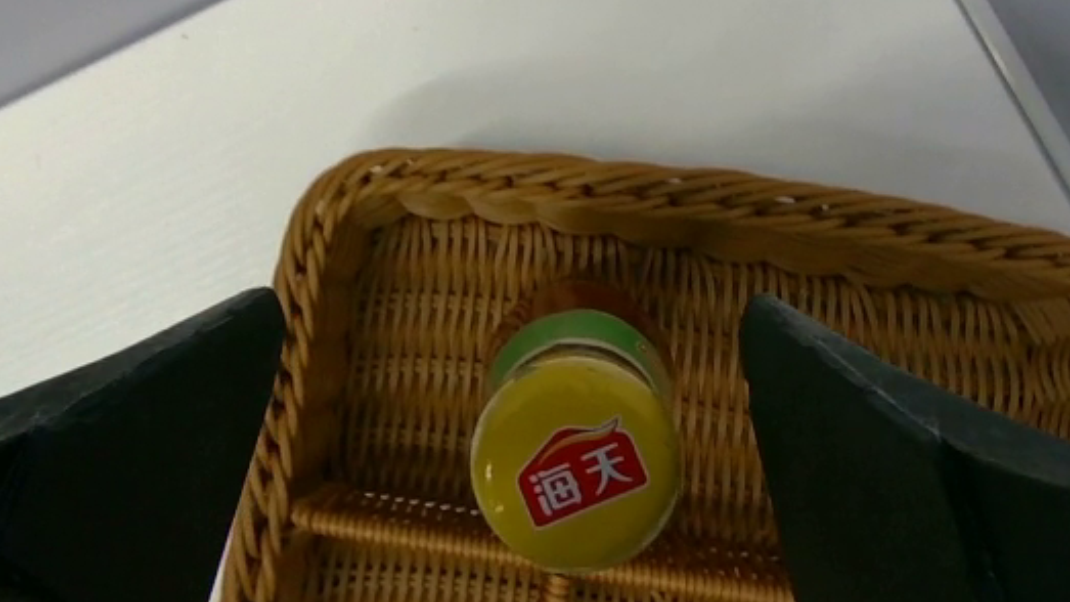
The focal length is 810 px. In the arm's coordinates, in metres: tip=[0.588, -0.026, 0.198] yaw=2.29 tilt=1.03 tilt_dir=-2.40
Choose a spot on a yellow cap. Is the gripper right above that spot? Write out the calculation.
Yellow cap: at (575, 445)
Where the gripper would land: (546, 323)
Offset right in the image: about 0.012 m
Offset up in the image: about -0.025 m
Image right, in the arm's axes = (cos(yaw), sin(yaw)) = (cos(2.29), sin(2.29)) = (-0.659, 0.752)
Image up, in the arm's axes = (-sin(yaw), cos(yaw)) = (-0.752, -0.659)
Move = offset right * image right + offset up * image up = 0.012 * (-0.659, 0.752) + (-0.025) * (-0.752, -0.659) = (0.011, 0.025) m
New position = tip + move = (0.588, -0.026) + (0.011, 0.025) = (0.599, -0.001) m
Distance to move = sqrt(0.011^2 + 0.025^2) = 0.027 m
Lined up (within 0.02 m)? 0.027 >= 0.02, so no
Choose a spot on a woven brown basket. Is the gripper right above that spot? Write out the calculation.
Woven brown basket: at (371, 592)
Where the gripper would land: (546, 323)
Offset right in the image: about -0.067 m
Offset up in the image: about -0.101 m
Image right, in the arm's axes = (cos(yaw), sin(yaw)) = (cos(2.29), sin(2.29)) = (-0.659, 0.752)
Image up, in the arm's axes = (-sin(yaw), cos(yaw)) = (-0.752, -0.659)
Move = offset right * image right + offset up * image up = -0.067 * (-0.659, 0.752) + (-0.101) * (-0.752, -0.659) = (0.120, 0.016) m
New position = tip + move = (0.588, -0.026) + (0.120, 0.016) = (0.708, -0.010) m
Distance to move = sqrt(0.120^2 + 0.016^2) = 0.121 m
Lined up (within 0.02 m)? 0.121 >= 0.02, so no
